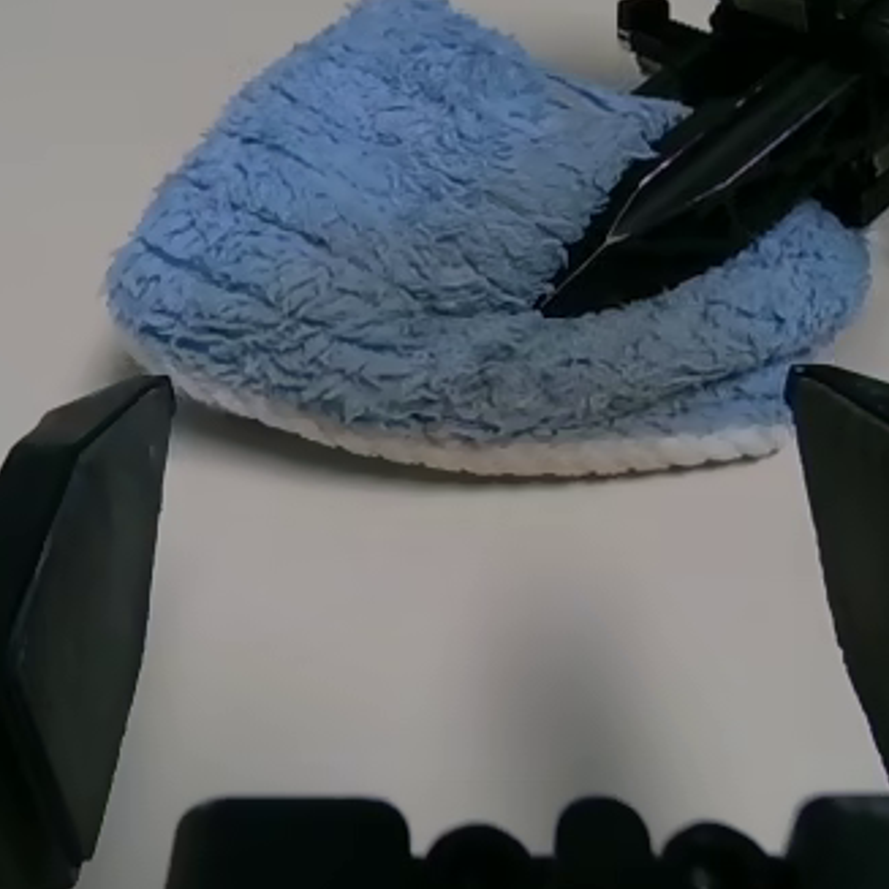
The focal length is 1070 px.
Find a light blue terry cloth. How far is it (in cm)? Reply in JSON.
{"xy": [341, 265], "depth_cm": 20.3}
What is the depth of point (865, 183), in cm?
23.2
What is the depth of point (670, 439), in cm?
21.2
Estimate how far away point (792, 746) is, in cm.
17.6
